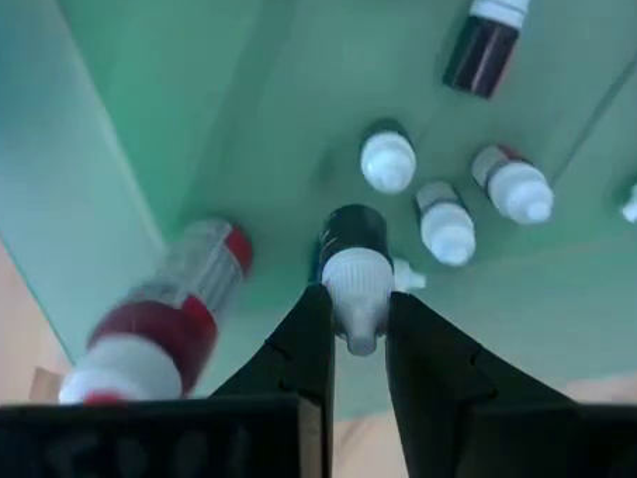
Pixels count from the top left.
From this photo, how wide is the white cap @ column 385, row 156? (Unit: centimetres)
1.7 centimetres
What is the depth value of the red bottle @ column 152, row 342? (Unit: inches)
4.8 inches
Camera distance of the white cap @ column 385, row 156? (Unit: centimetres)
14.2 centimetres
